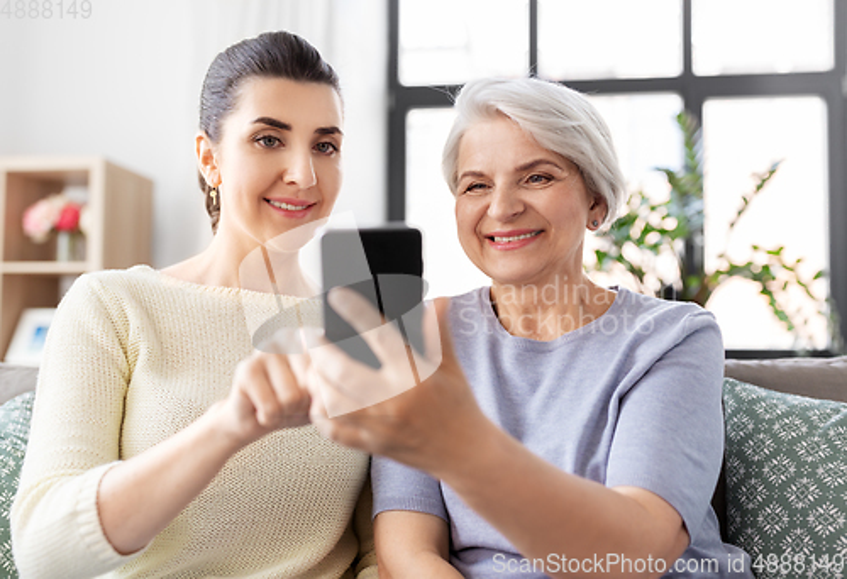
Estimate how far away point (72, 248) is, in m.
2.406
